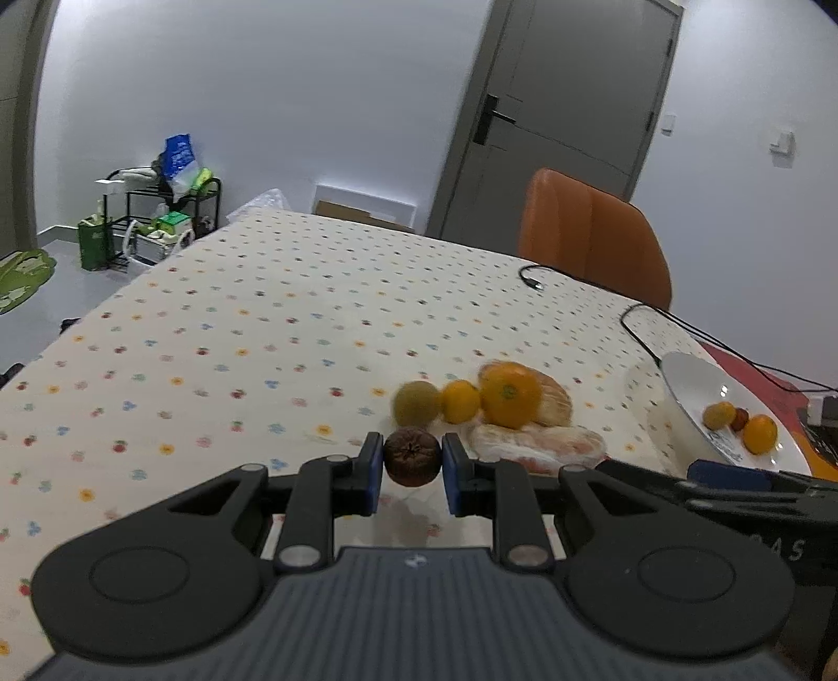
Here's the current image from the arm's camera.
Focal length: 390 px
(1) With x growing to the right, is centre_x minus the white plate near [696, 384]'s x less than zero?
Solution: yes
(2) Turning the image 90 degrees counterclockwise, in which half would the white plate near [696, 384] land, bottom or top?
Solution: top
(3) Which of the dark brown wrinkled fruit near [411, 450] or the yellow-green fruit near [417, 403] would a ball rolled straight from the camera at constant speed hit first, if aimed at each in turn?
Solution: the dark brown wrinkled fruit
